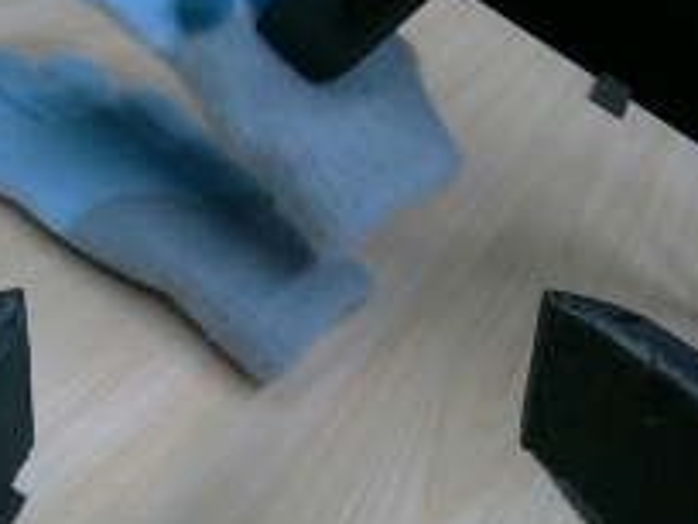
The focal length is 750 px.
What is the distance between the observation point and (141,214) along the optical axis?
18.5cm

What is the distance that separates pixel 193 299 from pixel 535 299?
14.0 cm

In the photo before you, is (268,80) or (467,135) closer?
(268,80)

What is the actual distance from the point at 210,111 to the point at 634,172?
281 mm

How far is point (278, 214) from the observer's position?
21.6 centimetres

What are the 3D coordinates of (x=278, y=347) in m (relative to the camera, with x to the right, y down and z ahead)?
(-0.017, 0.021, 0.178)

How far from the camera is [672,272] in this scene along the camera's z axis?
0.338 meters

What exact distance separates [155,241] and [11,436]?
3.95 inches

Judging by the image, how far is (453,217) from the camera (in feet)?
0.947

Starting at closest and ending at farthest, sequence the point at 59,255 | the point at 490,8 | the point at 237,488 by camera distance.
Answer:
1. the point at 237,488
2. the point at 59,255
3. the point at 490,8

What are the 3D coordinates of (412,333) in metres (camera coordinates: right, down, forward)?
(0.018, 0.022, 0.230)

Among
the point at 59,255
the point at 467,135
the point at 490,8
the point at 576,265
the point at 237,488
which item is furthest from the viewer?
the point at 490,8

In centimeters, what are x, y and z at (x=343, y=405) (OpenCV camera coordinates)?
(-0.2, 3.8, 19.7)

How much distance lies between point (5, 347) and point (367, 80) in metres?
0.126

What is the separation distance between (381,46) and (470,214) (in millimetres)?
117

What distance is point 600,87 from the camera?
1.486 feet

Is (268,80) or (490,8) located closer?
(268,80)

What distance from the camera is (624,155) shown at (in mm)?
404

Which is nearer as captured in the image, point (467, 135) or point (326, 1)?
point (326, 1)

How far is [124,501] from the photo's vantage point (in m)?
0.148

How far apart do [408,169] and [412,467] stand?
0.246 ft

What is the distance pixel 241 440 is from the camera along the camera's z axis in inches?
6.82

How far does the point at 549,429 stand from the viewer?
0.332ft
